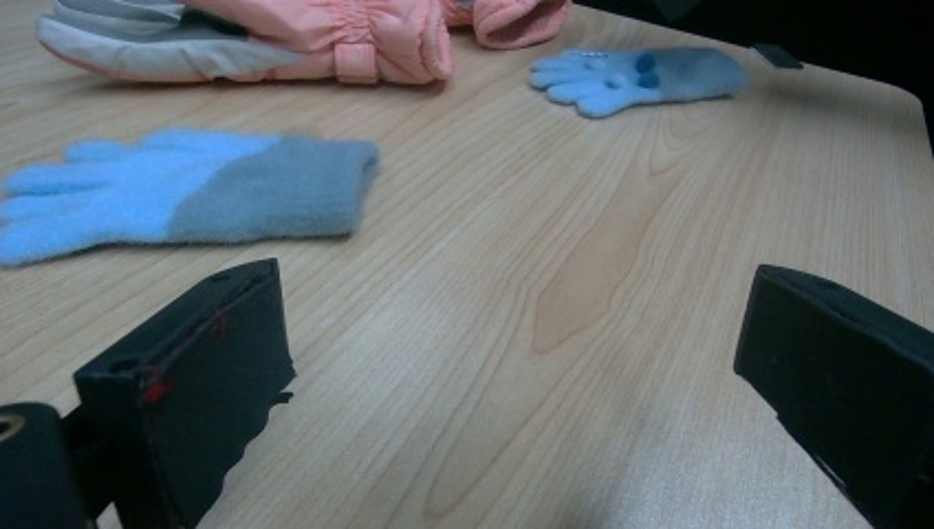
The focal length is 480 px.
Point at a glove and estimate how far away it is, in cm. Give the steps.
Location: (598, 80)
Edges: (531, 83), (743, 83)
Size in pixels = 743 − 531 = 212 px
Real size ≈ 13.7 cm
Depth = focal length × real size / size in pixels = 480 × 13.7 / 212 = 31.0 cm
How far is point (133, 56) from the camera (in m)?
0.238
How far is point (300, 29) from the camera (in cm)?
24.4
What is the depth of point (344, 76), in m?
0.262
